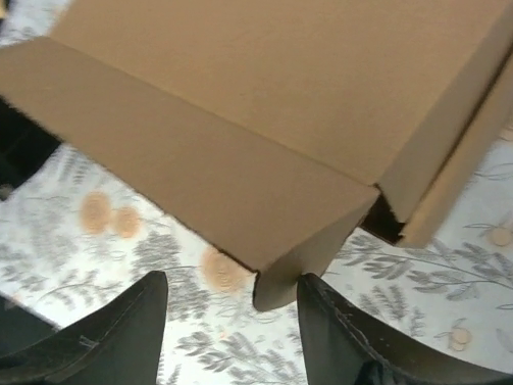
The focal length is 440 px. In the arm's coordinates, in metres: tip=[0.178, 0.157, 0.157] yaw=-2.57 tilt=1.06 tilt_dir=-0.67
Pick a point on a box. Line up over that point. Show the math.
Box: pixel (291, 102)
Going straight down, the gripper lands at: (357, 273)
Error right in the image ≈ 0.008 m, ignoring height (the point only appears left of the landing spot because of the viewpoint)
Error up in the image ≈ 0.072 m
Image right, in the arm's axes = (cos(yaw), sin(yaw)) = (cos(-2.57), sin(-2.57)) = (-0.841, -0.541)
Image up, in the arm's axes = (-sin(yaw), cos(yaw)) = (0.541, -0.841)
Move = error right × image right + error up × image up = 0.008 × (-0.841, -0.541) + 0.072 × (0.541, -0.841) = (0.032, -0.065) m
Target = tip + move = (0.178, 0.157) + (0.032, -0.065) = (0.210, 0.092) m
Length of the move = √(0.032² + (-0.065)²) = 0.072 m
Already lined up (within 0.02 m)? 0.072 ≥ 0.02, so no
